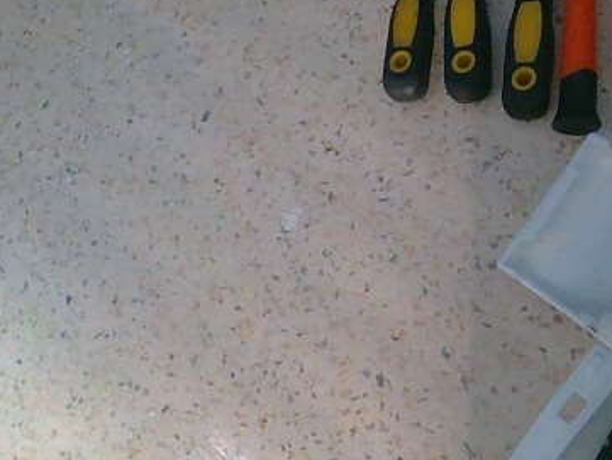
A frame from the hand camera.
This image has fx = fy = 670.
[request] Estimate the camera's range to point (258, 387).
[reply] 26.2 cm.
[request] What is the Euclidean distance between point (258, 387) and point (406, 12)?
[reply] 15.2 cm.
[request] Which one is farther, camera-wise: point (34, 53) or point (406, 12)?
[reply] Point (34, 53).
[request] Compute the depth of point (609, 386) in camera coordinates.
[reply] 13.9 cm.
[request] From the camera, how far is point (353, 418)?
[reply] 24.1 cm.
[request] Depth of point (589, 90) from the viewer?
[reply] 21.2 cm.
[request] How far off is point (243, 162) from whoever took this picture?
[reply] 28.2 cm.
